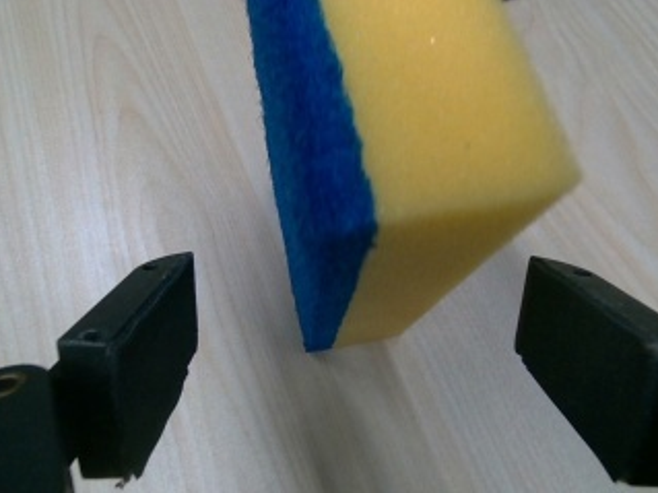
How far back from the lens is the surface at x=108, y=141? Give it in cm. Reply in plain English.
Approximately 17.9 cm.
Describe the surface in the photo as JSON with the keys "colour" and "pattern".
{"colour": "light beige", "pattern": "wood grain"}
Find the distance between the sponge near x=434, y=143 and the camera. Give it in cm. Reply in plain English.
5.4 cm, roughly.
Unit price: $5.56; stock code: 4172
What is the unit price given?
$5.56
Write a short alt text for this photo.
Blue-and-yellow sponge between black gripper fingers
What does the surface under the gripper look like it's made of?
Pale wood or wood-effect laminate
